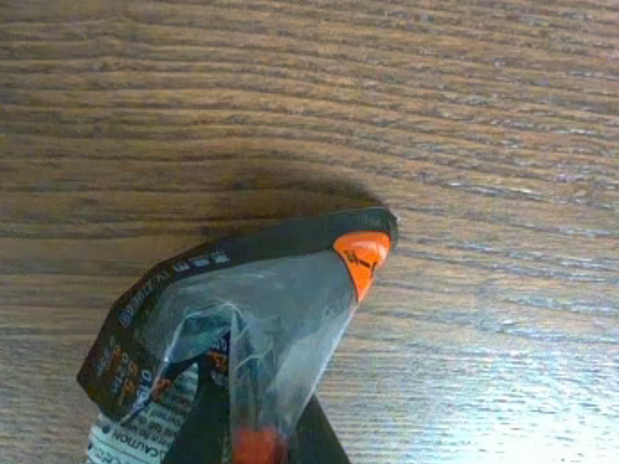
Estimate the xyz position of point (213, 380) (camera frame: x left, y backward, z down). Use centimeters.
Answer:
(1.5, -9.2, 2.3)

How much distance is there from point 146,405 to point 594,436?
105 millimetres

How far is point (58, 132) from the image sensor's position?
119 mm

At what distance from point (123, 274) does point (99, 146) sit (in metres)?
0.028

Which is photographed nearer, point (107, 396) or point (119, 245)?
point (107, 396)

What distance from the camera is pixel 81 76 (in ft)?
0.388

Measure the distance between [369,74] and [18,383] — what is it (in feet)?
0.333

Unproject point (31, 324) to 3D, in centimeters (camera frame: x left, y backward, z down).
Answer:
(6.0, -12.2, 2.0)

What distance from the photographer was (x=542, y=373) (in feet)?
0.457

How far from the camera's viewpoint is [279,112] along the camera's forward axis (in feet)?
0.409

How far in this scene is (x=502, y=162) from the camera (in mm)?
133

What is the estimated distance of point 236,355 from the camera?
0.284ft

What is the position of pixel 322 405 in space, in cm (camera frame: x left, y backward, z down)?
(-0.3, -13.3, 3.9)

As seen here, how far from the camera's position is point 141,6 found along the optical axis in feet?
0.389

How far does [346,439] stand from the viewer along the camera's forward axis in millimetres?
134

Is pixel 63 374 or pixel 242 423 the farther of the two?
pixel 63 374

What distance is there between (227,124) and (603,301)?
0.094 metres

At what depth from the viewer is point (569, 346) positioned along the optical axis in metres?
0.139

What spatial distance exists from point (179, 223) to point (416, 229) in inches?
2.05

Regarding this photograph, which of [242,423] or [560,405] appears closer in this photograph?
[242,423]

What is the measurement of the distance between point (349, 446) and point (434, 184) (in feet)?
0.203
